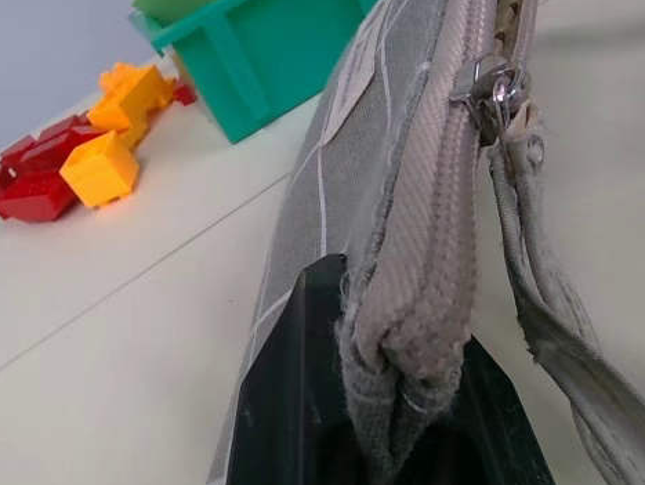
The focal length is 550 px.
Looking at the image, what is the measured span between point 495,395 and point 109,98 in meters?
0.40

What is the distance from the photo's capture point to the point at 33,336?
0.834ft

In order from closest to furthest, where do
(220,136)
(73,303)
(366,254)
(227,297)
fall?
(366,254) < (227,297) < (73,303) < (220,136)

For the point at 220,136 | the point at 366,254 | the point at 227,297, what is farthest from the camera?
the point at 220,136

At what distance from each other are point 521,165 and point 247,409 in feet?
0.16

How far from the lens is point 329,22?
321mm

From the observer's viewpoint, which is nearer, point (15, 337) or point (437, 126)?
point (437, 126)

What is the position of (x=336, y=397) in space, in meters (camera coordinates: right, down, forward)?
(0.001, 0.017, 0.061)

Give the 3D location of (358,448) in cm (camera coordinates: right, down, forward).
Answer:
(0.4, 2.3, 6.1)

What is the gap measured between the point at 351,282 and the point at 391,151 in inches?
0.70

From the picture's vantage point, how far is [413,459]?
64mm

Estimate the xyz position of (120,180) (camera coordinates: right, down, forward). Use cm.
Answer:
(-12.4, -3.8, 33.3)

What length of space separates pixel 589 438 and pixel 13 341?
257mm

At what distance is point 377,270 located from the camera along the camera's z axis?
6.2 centimetres

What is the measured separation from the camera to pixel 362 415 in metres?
0.06

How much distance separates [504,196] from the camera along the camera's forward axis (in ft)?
0.26

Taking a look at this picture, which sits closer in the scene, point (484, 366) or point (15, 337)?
point (484, 366)

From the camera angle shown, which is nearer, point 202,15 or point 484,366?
point 484,366

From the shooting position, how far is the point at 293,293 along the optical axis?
0.08m

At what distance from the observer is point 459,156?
6.7 cm

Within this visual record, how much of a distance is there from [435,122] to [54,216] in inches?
13.32

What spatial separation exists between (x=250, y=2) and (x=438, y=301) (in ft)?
0.92

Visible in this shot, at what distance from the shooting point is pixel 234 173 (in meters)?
0.31
